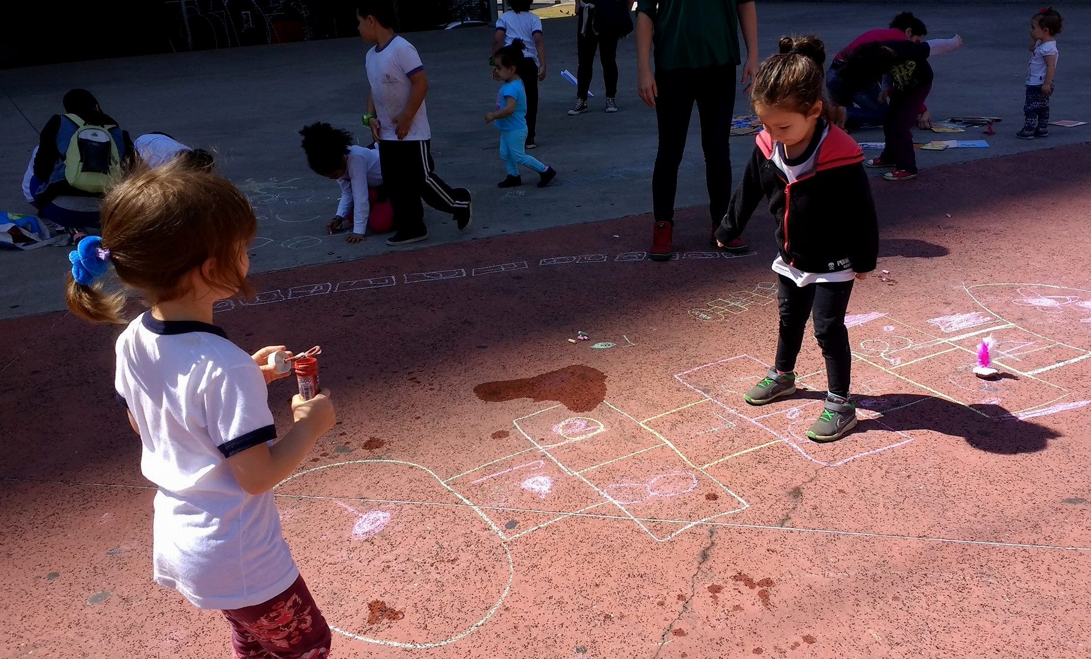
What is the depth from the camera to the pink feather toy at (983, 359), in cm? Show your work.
Edges: (983, 338), (987, 378)
Physical size across the view ~ 16.6 cm
Size in the image = sqrt((987 - 983)**2 + (378 - 338)**2) = 40 px
Focal length ~ 870 px
Distance from the camera = focal length * physical size / size in the image = 870 * 16.6 / 40 = 361.1 cm
